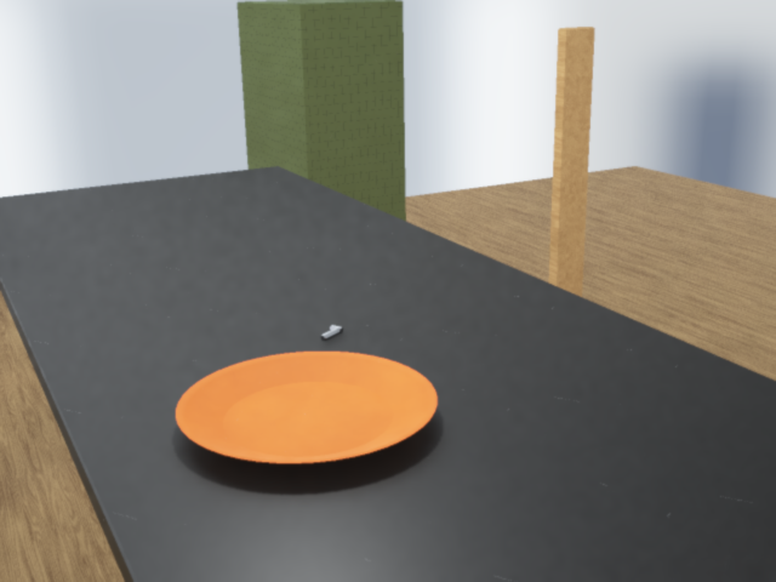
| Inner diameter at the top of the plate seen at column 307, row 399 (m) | 0.243 |
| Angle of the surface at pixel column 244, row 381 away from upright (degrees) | 67 |
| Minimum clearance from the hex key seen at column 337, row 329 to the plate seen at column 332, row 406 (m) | 0.086 |
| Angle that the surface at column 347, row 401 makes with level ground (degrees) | 0 |
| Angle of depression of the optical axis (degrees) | 18 |
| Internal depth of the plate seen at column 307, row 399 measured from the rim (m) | 0.017 |
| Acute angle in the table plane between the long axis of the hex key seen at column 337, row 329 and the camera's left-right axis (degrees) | 56 |
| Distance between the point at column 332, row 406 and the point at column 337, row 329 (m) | 0.213 |
